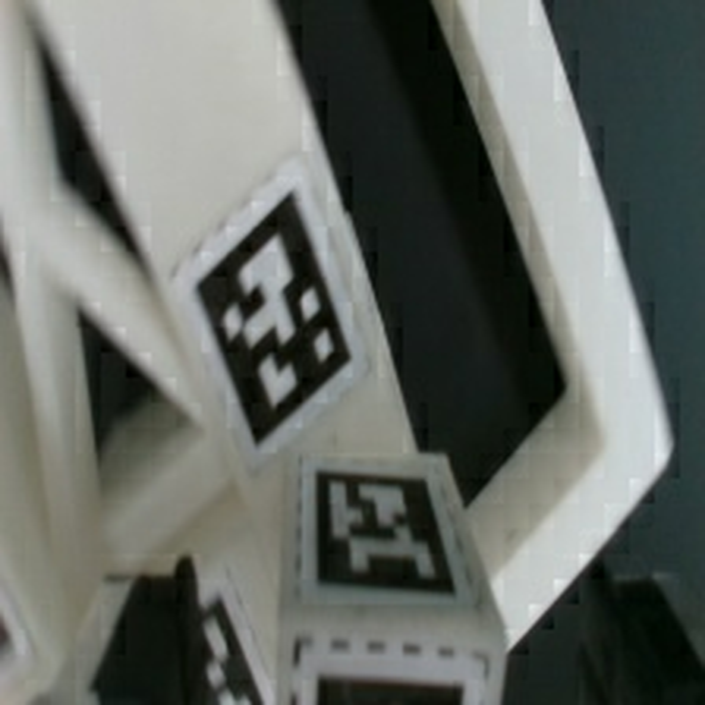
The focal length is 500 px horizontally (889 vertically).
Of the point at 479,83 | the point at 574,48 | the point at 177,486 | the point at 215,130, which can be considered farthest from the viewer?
the point at 574,48

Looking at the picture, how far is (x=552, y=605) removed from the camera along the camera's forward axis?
228mm

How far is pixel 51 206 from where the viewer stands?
9.2 cm

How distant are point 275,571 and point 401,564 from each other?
0.04 meters

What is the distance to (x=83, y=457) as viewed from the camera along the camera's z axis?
0.11 metres

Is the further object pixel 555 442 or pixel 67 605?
pixel 555 442

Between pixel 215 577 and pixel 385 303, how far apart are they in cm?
10.6

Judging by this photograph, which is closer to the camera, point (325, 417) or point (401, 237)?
point (325, 417)

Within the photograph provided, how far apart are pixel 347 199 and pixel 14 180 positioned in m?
0.11

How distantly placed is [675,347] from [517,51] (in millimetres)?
115

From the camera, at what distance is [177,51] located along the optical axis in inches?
3.17

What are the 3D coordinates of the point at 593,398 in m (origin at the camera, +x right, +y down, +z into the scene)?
(0.083, 0.010, 0.177)

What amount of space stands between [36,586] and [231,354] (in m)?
0.05

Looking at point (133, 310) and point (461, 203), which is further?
point (461, 203)

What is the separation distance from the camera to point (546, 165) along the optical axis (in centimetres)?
15.8

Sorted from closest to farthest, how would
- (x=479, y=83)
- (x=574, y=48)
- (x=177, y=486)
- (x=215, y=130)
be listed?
(x=215, y=130) < (x=177, y=486) < (x=479, y=83) < (x=574, y=48)

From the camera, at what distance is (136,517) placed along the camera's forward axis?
0.343 feet

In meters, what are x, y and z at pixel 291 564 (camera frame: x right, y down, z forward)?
(-0.010, 0.018, 0.072)

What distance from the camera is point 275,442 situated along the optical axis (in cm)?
9.4

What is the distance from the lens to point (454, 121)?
0.596 ft

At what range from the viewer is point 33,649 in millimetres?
97

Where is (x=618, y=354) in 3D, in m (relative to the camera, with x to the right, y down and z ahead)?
(0.091, 0.001, 0.174)

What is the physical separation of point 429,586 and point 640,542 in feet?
0.65
